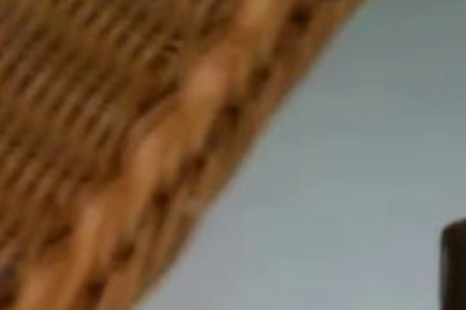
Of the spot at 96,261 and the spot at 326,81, the spot at 326,81 is lower.
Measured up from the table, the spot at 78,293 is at 6 centimeters.
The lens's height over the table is 31 centimeters.
